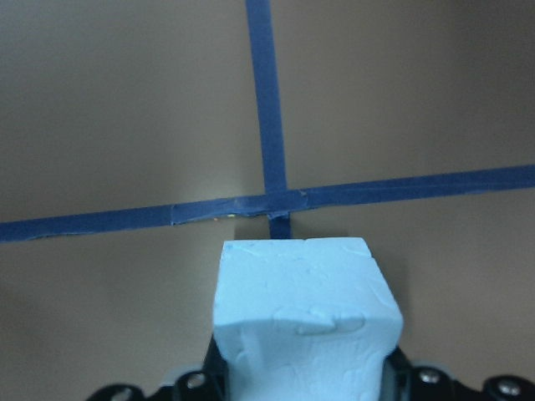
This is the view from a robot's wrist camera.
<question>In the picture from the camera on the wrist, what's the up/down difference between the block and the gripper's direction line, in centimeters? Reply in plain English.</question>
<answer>A correction of 2.5 cm up.</answer>
